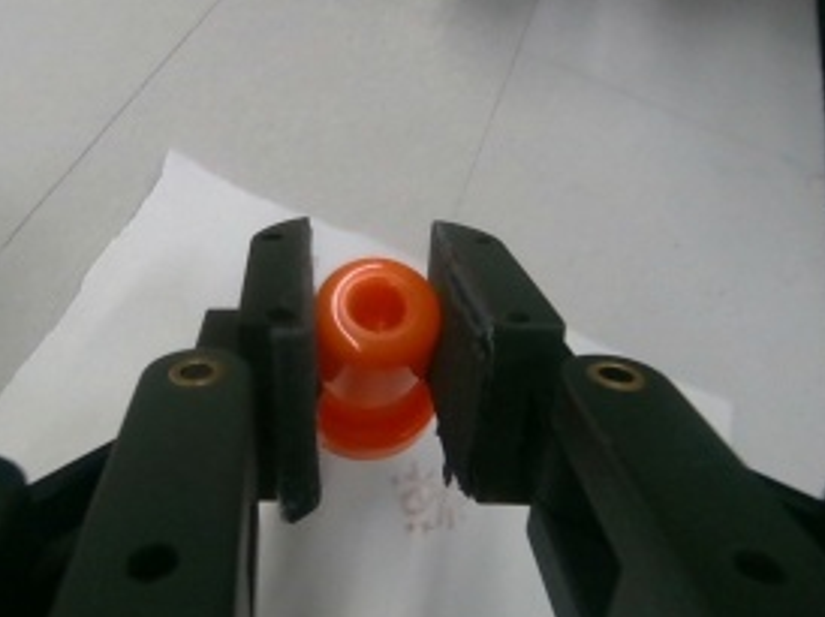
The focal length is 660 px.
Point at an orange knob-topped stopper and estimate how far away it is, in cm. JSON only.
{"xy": [374, 299], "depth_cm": 9.9}
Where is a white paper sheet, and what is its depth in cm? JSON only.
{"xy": [401, 597], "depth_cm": 12.3}
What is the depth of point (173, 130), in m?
0.172
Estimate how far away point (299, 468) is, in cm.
8.1
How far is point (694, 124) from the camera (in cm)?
21.2
